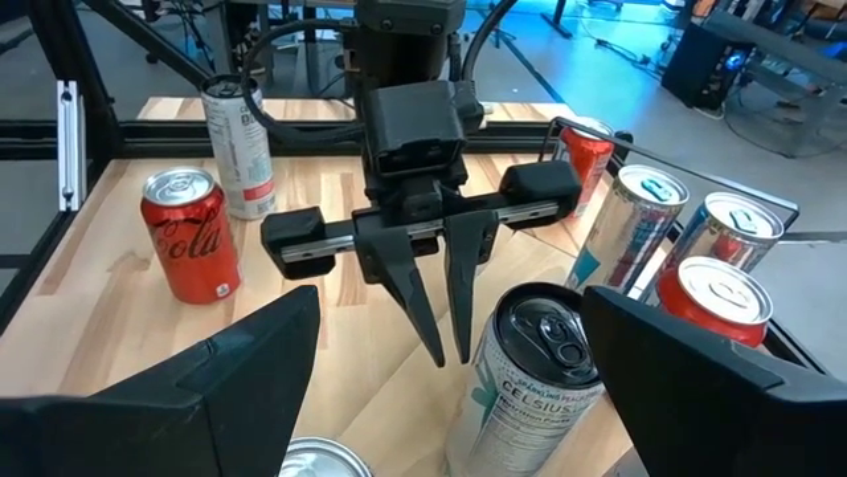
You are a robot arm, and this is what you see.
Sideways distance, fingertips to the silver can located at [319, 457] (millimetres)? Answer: Relative to the jaws, the side-to-side position of the silver can located at [319, 457] is 50mm left.
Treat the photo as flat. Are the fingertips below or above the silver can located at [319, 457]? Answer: In the photo, the fingertips are above the silver can located at [319, 457].
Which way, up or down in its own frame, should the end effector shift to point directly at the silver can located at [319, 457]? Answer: In the tool frame, pointing straight at the silver can located at [319, 457] requires the gripper to move down.
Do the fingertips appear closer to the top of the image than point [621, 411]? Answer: Yep.
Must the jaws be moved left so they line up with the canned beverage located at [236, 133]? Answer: yep
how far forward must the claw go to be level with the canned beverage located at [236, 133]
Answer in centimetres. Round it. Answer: Looking down the gripper's axis, the fingertips are behind the canned beverage located at [236, 133] by 35cm.
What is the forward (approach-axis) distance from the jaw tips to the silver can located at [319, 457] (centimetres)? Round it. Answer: Ignoring sideways offset, the silver can located at [319, 457] is ahead of the fingertips along the approach axis by 3cm.
